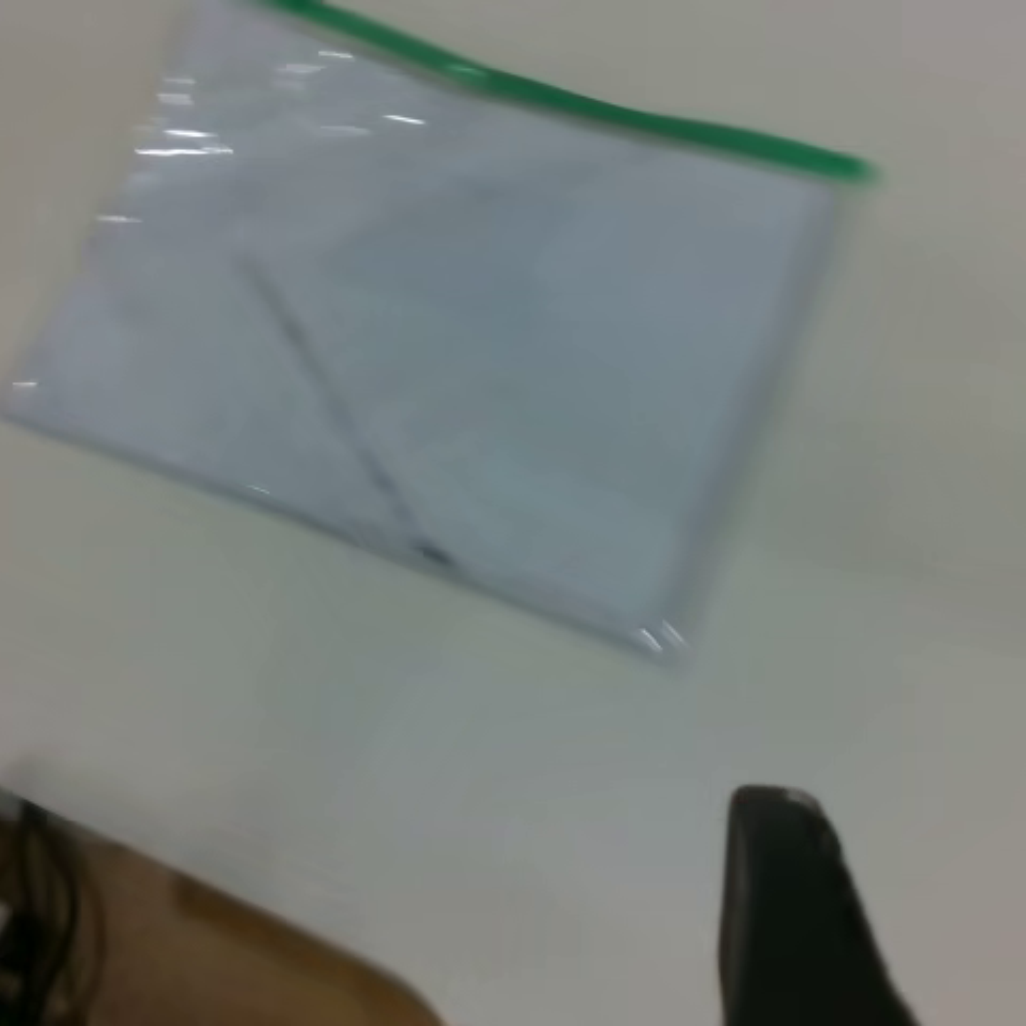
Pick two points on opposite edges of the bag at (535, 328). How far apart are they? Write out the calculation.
True span ~ 30.2 cm
Edges: (127, 178), (761, 411)
Span in the image = sqrt((761 - 127)**2 + (411 - 178)**2) = 675 px
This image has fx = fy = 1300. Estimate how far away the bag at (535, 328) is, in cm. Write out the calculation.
Depth = focal length * true span / span in the image = 1300 * 30.2 / 675 = 58.2 cm
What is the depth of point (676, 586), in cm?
48.7
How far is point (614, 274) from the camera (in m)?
0.54
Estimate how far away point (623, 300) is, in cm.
53.8
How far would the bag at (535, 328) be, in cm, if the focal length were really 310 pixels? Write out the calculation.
Depth = focal length * true span / span in the image = 310 * 30.2 / 675 = 13.9 cm
